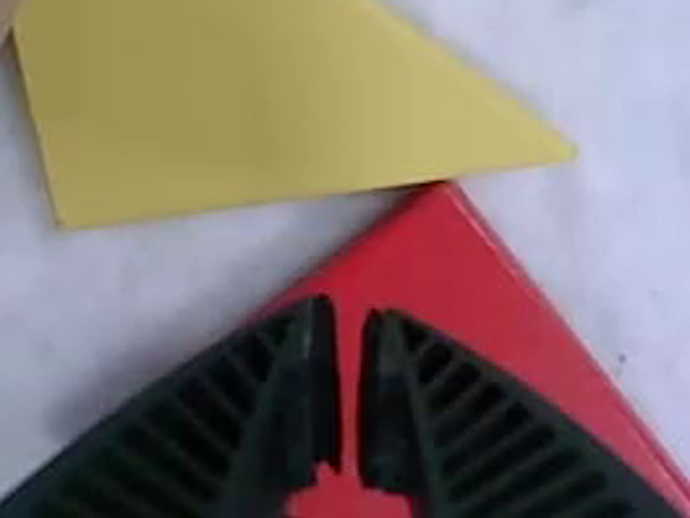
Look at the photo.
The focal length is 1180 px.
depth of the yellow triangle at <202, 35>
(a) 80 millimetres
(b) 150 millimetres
(b) 150 millimetres
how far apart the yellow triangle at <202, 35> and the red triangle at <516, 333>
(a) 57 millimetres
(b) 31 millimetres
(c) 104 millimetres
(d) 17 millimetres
(a) 57 millimetres
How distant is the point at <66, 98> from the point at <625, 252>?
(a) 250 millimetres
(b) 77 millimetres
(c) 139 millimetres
(b) 77 millimetres
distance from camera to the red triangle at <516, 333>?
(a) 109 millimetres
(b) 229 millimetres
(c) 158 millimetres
(c) 158 millimetres
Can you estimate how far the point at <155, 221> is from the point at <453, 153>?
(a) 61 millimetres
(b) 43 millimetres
(b) 43 millimetres
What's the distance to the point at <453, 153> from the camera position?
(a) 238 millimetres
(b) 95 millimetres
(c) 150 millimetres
(c) 150 millimetres
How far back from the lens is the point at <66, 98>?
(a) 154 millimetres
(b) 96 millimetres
(a) 154 millimetres
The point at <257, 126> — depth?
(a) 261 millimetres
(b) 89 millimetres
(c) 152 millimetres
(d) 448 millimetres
(c) 152 millimetres
